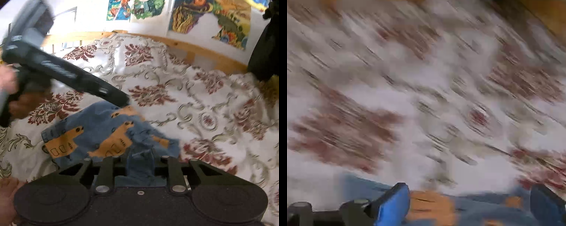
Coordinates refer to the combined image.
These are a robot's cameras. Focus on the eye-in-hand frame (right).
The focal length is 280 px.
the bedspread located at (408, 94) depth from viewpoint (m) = 0.46
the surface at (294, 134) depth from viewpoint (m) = 0.33
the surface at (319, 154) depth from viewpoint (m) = 0.31
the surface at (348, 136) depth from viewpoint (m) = 0.34
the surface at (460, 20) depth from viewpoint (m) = 0.60
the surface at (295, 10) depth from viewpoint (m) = 0.56
